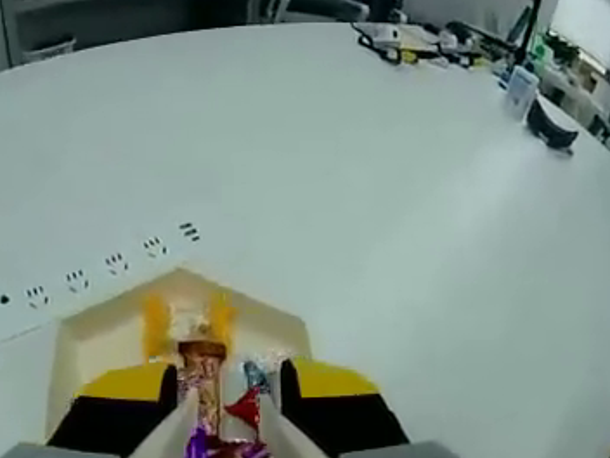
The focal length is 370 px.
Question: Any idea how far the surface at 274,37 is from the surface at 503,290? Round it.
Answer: 82 cm

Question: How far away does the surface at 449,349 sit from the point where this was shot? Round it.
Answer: 34 cm

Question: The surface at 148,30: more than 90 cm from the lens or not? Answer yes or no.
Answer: Yes

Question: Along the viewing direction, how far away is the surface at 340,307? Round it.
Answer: 35 cm

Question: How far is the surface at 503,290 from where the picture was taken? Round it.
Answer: 42 cm

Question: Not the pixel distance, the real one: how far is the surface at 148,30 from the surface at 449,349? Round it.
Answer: 255 cm

